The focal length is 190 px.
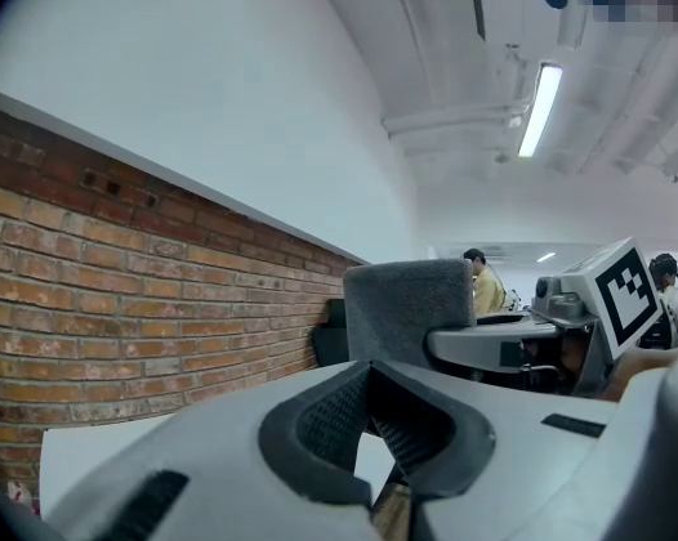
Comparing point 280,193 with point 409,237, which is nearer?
point 280,193

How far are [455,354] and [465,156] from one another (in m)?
2.598

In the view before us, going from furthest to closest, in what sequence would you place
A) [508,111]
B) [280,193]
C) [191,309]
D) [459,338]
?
[508,111], [280,193], [191,309], [459,338]

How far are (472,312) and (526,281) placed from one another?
14.687 feet

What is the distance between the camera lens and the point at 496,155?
1620mm

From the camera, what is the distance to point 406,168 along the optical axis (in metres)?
2.226

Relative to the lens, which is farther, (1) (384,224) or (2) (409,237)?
(2) (409,237)

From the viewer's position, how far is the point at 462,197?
2.411 meters

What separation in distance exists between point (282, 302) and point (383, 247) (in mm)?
1016

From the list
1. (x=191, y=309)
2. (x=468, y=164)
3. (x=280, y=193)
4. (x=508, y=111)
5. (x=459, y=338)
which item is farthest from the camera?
(x=468, y=164)

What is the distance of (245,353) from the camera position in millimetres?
724

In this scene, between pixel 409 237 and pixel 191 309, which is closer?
pixel 191 309

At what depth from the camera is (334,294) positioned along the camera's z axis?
1.268 m

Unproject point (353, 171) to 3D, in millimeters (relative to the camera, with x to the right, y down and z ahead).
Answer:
(82, -623, 1150)

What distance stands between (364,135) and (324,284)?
3.612 ft

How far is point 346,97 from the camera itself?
3.321ft

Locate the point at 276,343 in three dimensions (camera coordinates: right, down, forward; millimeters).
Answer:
(-291, 332, 864)

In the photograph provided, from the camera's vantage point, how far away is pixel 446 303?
143mm

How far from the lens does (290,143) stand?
2.268ft

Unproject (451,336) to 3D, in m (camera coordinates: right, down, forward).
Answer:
(0.085, 0.052, 0.130)

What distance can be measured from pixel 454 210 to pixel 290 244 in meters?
2.575

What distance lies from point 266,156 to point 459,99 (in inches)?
72.54

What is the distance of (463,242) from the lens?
2413mm
